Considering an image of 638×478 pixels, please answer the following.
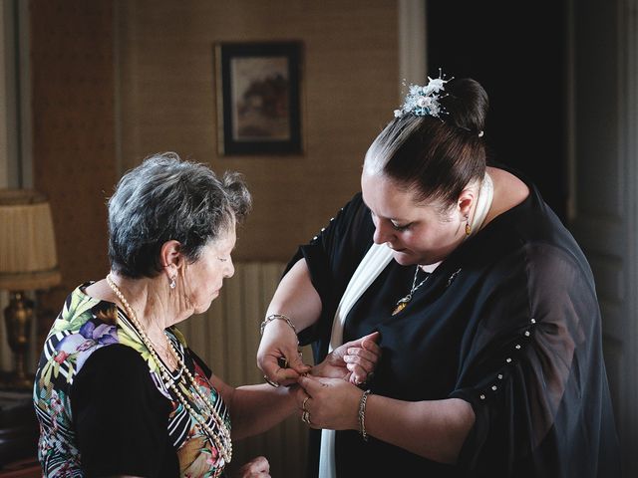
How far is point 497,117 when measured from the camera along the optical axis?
4.14 meters

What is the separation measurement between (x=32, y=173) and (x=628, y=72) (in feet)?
7.97

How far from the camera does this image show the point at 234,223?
5.65ft

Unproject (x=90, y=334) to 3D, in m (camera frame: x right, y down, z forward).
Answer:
(-0.40, 0.17, 1.52)

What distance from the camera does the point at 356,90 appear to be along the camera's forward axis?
13.2 ft

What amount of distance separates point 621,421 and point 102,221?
246 centimetres

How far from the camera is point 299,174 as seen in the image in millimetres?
4117

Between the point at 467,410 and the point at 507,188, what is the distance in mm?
487

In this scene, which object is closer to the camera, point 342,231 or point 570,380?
point 570,380

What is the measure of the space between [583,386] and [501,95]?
259 cm

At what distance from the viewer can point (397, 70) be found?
3998mm

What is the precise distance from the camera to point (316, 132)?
4.08 meters

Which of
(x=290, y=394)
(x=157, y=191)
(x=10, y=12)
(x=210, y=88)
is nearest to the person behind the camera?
(x=157, y=191)

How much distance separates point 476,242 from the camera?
5.99 ft

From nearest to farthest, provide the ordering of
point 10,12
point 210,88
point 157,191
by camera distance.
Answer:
point 157,191 < point 10,12 < point 210,88

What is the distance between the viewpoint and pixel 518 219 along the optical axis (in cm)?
179

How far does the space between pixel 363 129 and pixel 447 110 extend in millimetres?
2299

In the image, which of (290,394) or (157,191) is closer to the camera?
(157,191)

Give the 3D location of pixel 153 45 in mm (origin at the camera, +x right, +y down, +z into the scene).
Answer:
(-784, -916, 4086)

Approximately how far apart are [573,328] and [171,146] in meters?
2.78

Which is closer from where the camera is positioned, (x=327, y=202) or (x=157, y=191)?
(x=157, y=191)

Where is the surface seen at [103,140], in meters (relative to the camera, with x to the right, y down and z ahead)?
(-1.00, -0.45, 4.00)

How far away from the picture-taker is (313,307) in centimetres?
224
